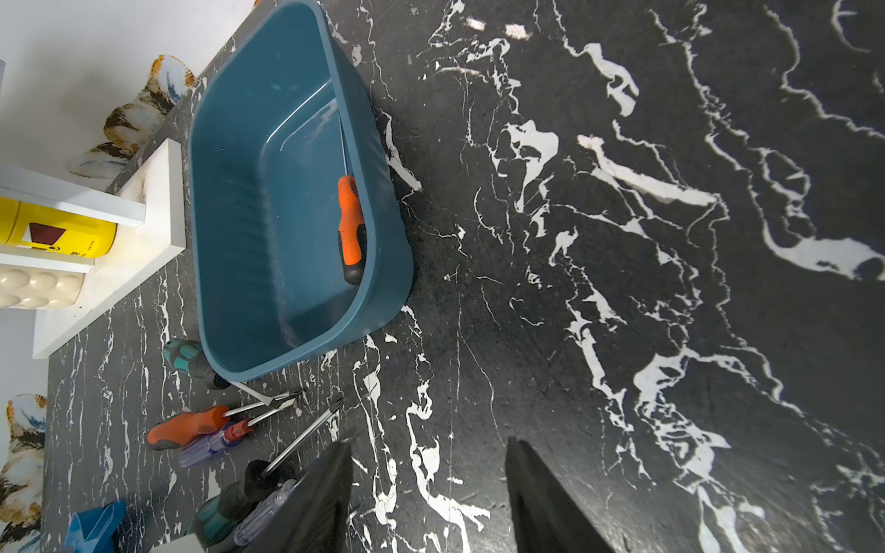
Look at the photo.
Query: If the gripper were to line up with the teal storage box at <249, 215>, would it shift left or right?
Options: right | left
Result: left
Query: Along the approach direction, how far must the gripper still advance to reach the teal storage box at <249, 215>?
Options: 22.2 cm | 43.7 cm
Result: 22.2 cm
